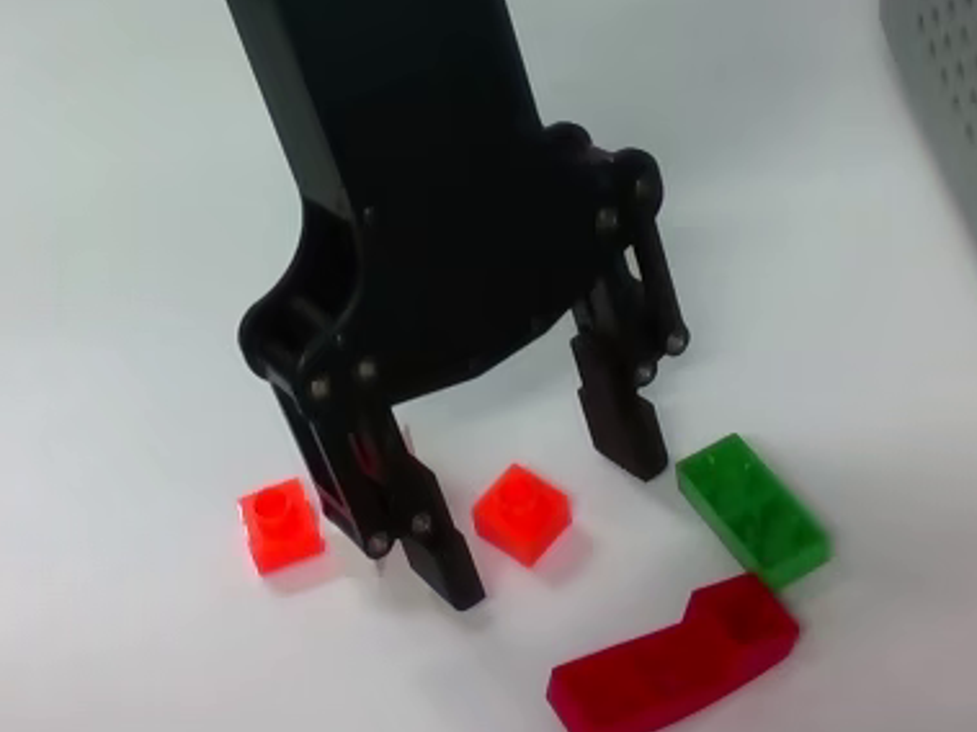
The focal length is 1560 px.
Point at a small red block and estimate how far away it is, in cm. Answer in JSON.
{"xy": [524, 511], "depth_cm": 33.7}
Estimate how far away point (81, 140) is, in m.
0.468
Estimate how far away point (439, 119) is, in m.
0.263
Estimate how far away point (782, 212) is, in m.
0.394
